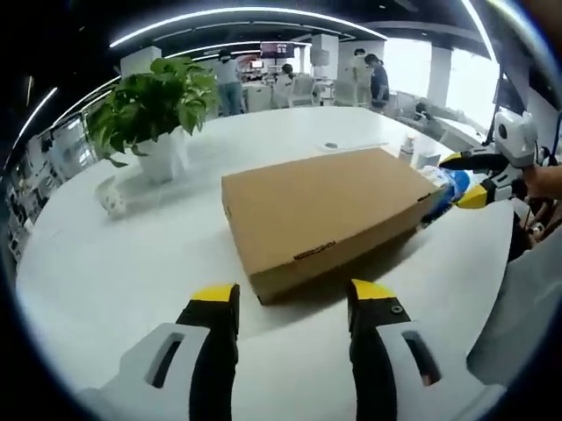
The surface at 327,86 and the surface at 414,203: which of them is farther from the lens? It's the surface at 327,86.
The surface at 417,72 and the surface at 289,87: which of them is farther from the lens? It's the surface at 417,72.
The surface at 203,158 and the surface at 283,203: which of them is farther from the lens? It's the surface at 203,158.
How far is the surface at 203,158 located from the surface at 283,203? That's roughly 0.41 metres.
Can you tell how far the surface at 277,53 is from the camera? The depth is 2.49 metres.
Between the surface at 417,72 and the surface at 414,203, how far is it? Looks like 5.61 metres.
how far between the surface at 327,86 and the surface at 289,87 About 1.37 metres apart.
